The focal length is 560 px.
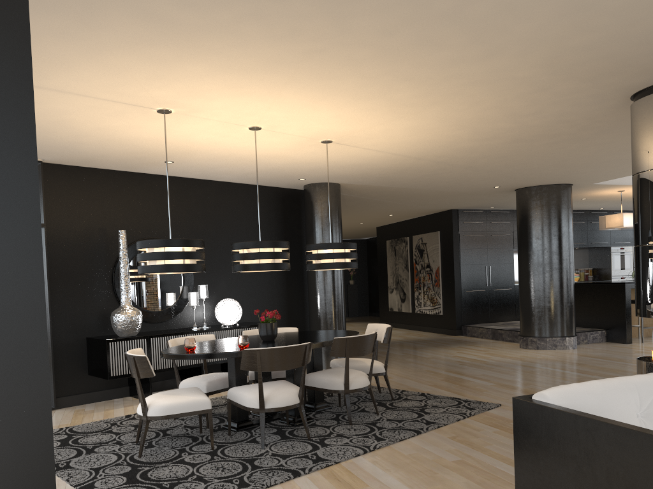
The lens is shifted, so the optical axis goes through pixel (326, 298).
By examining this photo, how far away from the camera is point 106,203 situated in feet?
21.8

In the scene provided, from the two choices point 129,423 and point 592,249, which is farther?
point 592,249

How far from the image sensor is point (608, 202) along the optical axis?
39.8ft

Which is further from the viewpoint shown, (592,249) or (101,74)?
(592,249)

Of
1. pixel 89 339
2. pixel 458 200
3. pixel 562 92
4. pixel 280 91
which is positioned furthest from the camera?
pixel 458 200

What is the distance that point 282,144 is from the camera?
19.1 ft

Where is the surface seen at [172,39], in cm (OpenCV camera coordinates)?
(-89, -150, 326)

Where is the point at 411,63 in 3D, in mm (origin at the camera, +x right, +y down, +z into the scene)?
(572, -1577, 3782)

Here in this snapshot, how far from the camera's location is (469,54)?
366cm

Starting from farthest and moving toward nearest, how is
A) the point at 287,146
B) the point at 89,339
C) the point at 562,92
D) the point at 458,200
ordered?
the point at 458,200 → the point at 89,339 → the point at 287,146 → the point at 562,92

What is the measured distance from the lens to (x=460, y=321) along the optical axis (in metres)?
12.2

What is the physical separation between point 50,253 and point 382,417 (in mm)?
4052

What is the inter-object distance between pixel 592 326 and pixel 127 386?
321 inches

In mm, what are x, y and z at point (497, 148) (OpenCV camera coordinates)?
(1950, -1715, 6412)

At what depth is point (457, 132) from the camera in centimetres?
563

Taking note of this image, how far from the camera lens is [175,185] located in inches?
286

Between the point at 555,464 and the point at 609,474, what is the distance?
0.27 m

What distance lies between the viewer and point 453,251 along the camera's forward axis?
39.6 feet

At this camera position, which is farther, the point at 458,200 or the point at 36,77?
the point at 458,200

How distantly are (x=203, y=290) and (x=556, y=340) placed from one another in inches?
229

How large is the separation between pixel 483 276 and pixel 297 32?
9.84 metres

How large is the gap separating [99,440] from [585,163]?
6811mm

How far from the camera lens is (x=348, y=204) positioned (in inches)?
418
